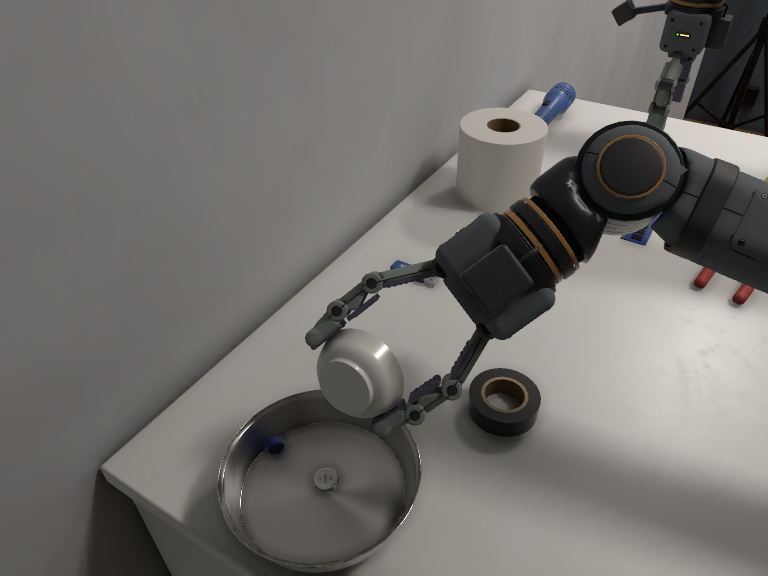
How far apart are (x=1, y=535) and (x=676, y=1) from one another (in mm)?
904

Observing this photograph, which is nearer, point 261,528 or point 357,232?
point 261,528

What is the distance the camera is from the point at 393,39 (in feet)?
2.192

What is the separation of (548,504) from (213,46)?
0.436m

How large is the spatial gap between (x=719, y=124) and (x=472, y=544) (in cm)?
293.0

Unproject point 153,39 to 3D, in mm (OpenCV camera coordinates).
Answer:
(-158, -170, 411)

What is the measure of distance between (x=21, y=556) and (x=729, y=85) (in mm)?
3111

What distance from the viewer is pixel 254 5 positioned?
478mm

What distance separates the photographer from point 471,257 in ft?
1.307

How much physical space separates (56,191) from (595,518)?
44.6 cm

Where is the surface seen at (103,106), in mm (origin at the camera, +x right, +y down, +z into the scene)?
(-185, -120, 396)

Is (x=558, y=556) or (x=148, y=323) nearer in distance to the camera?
(x=558, y=556)

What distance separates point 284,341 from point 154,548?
0.805 ft

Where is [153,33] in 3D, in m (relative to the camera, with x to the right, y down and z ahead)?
(-0.157, -0.174, 0.410)

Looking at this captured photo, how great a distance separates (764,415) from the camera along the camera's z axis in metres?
0.527

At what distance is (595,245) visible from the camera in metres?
0.389

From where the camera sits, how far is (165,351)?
523 mm

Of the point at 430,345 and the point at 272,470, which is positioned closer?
the point at 272,470

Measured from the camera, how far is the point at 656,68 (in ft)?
7.023

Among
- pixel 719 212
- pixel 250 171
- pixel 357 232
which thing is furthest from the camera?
pixel 357 232

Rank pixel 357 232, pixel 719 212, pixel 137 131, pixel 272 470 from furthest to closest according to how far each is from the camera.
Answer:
pixel 357 232
pixel 272 470
pixel 137 131
pixel 719 212

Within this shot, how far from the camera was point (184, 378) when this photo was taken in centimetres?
55.6

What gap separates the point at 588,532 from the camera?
44.7cm
